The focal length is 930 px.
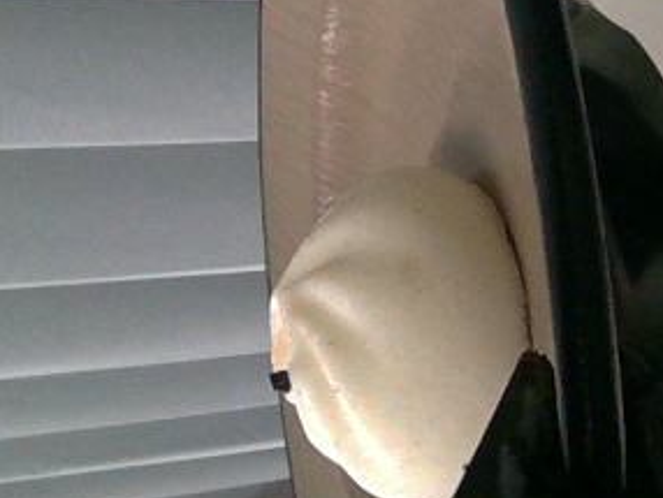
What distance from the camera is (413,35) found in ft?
0.602

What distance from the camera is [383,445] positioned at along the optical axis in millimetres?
152

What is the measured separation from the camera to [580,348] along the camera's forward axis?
0.075 m

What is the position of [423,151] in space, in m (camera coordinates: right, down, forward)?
(0.019, -0.021, 0.195)

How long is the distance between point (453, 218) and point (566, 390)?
8.0 cm

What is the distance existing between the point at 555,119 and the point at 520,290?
0.078 m

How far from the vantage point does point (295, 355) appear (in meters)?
0.164

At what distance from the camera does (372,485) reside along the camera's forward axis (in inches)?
6.25

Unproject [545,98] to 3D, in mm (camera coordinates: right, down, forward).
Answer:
(17, -12, 72)

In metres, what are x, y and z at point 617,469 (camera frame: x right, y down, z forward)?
(0.024, 0.018, 0.075)

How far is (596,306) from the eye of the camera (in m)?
0.074

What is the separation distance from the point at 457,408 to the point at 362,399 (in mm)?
16

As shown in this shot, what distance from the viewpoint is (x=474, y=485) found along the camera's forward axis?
0.247ft

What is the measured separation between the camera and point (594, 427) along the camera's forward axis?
7.5cm

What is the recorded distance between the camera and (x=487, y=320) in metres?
0.145
